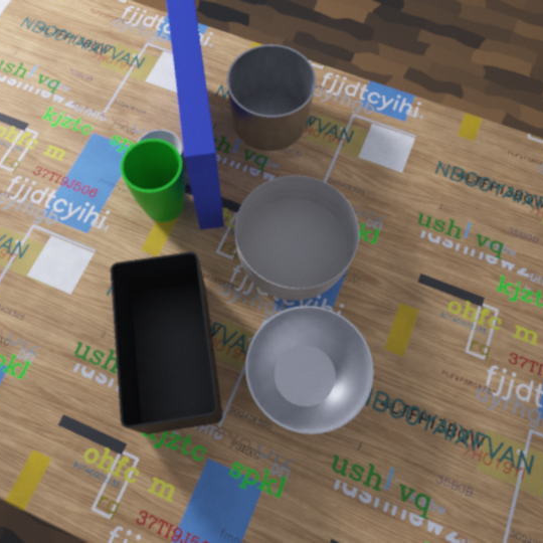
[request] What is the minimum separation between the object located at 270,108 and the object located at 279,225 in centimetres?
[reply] 6.9
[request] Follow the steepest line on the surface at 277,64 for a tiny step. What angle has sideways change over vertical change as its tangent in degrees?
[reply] 3
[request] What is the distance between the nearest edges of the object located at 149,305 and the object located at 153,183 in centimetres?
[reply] 7.7
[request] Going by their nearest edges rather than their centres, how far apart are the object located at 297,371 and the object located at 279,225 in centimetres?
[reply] 1.9
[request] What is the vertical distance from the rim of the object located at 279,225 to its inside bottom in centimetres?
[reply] 5.0
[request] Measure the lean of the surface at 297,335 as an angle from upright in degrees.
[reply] 46
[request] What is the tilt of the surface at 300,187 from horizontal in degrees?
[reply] 87
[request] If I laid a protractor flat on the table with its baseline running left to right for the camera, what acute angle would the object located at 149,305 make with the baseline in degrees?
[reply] 80
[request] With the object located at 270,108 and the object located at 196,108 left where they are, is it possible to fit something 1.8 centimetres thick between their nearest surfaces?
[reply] Yes.
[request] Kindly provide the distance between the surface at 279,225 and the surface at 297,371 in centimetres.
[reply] 18.3
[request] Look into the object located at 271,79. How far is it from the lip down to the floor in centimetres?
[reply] 7.4
